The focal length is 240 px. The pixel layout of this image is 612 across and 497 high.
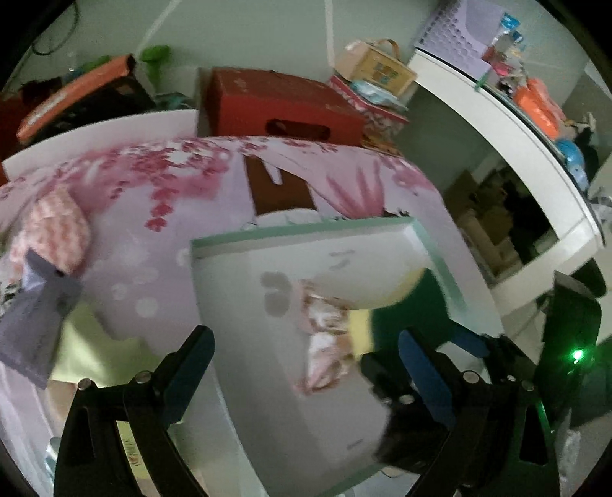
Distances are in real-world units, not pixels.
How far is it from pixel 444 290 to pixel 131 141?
1.666ft

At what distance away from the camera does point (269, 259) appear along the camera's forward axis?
22.7 cm

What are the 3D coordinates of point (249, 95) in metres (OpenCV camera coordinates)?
(-0.099, -0.299, 0.334)

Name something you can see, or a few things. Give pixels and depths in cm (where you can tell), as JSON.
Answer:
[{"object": "bedspread", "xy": [161, 245], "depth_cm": 19.6}, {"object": "pouch", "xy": [34, 320]}]

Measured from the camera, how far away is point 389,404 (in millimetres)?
109

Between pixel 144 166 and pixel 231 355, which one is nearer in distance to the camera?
pixel 231 355

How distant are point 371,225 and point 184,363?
25.5cm

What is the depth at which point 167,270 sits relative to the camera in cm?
18.7

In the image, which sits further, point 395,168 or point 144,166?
point 395,168

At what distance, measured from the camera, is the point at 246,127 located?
1.212ft

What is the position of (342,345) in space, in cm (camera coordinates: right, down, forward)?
(3.1, 6.7, 18.1)

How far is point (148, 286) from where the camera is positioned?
17.3 cm

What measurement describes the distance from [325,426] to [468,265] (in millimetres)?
380

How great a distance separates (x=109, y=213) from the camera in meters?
0.186

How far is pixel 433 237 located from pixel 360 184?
150 millimetres

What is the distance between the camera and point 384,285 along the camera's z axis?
0.853 ft

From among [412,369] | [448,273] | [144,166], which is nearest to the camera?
[412,369]

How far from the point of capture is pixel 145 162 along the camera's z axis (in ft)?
0.768
